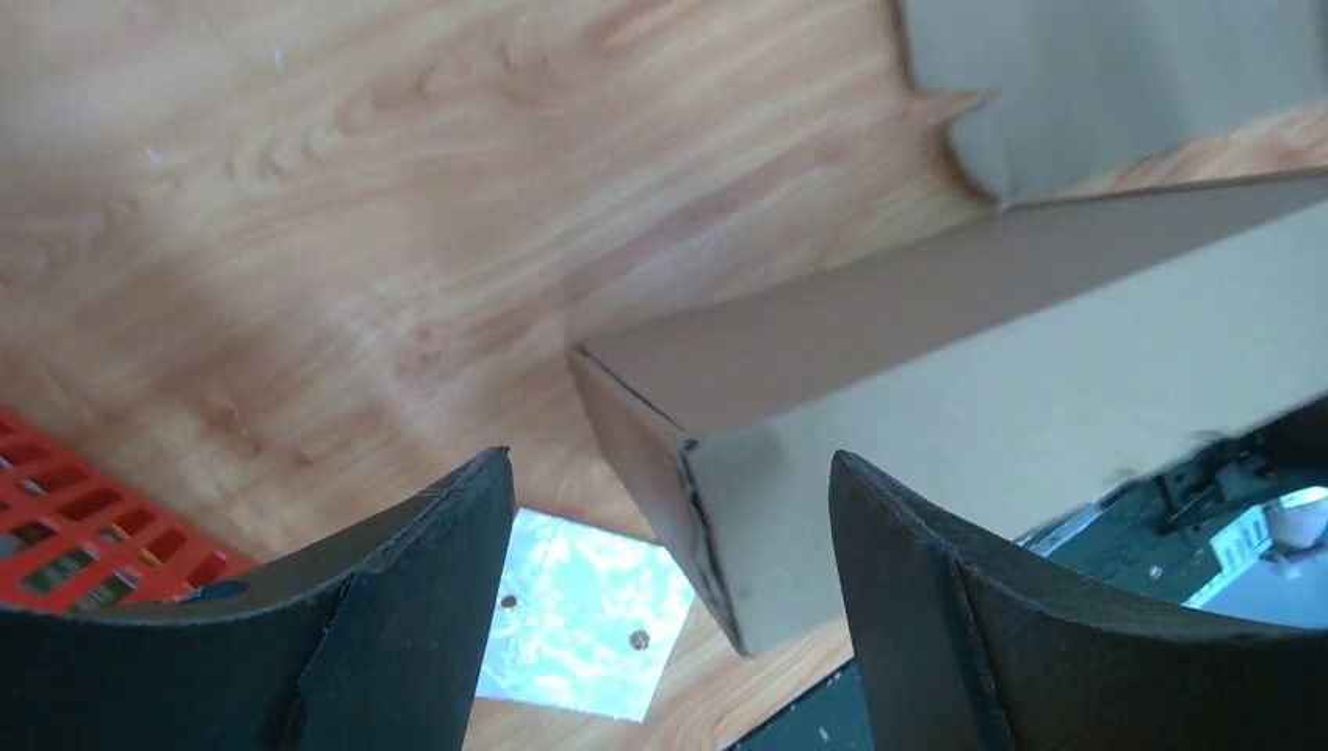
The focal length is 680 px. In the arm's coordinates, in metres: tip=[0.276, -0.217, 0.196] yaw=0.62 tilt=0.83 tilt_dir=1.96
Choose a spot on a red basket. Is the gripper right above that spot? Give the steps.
Red basket: at (99, 548)
Where the gripper would land: (630, 429)
Offset right in the image: about -0.168 m
Offset up in the image: about -0.048 m
Image right, in the arm's axes = (cos(yaw), sin(yaw)) = (cos(0.62), sin(0.62)) = (0.814, 0.581)
Image up, in the arm's axes = (-sin(yaw), cos(yaw)) = (-0.581, 0.814)
Move = offset right * image right + offset up * image up = -0.168 * (0.814, 0.581) + (-0.048) * (-0.581, 0.814) = (-0.109, -0.137) m
New position = tip + move = (0.276, -0.217) + (-0.109, -0.137) = (0.167, -0.354) m
Distance to move = sqrt((-0.109)^2 + (-0.137)^2) = 0.175 m
Lined up (within 0.02 m)? 0.175 >= 0.02, so no
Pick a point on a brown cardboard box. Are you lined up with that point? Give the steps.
Brown cardboard box: at (1021, 355)
Where the gripper would land: (630, 429)
Offset right in the image: about 0.101 m
Offset up in the image: about 0.023 m
Image right, in the arm's axes = (cos(yaw), sin(yaw)) = (cos(0.62), sin(0.62)) = (0.814, 0.581)
Image up, in the arm's axes = (-sin(yaw), cos(yaw)) = (-0.581, 0.814)
Move = offset right * image right + offset up * image up = 0.101 * (0.814, 0.581) + 0.023 * (-0.581, 0.814) = (0.069, 0.077) m
New position = tip + move = (0.276, -0.217) + (0.069, 0.077) = (0.345, -0.140) m
Distance to move = sqrt(0.069^2 + 0.077^2) = 0.103 m
Lined up (within 0.02 m)? 0.103 >= 0.02, so no
